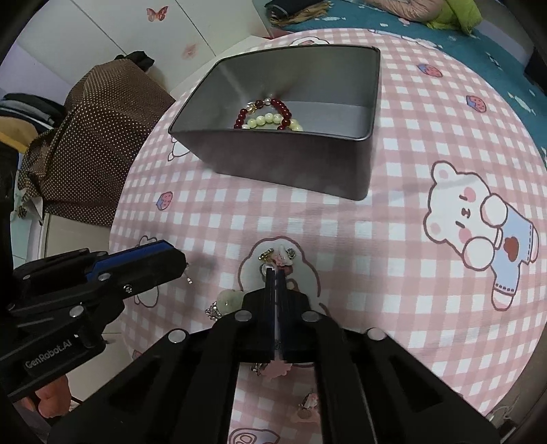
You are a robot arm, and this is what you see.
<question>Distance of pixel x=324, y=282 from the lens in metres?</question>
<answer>0.132 m.</answer>
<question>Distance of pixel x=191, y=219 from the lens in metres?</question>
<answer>0.189 m.</answer>
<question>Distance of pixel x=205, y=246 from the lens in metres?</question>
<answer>0.174 m.</answer>
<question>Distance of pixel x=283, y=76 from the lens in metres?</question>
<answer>0.156 m.</answer>
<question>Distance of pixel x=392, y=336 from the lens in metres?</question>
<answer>0.105 m.</answer>
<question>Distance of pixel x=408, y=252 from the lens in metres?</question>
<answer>0.117 m.</answer>
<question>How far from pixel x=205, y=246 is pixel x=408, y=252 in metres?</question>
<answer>0.157 m.</answer>
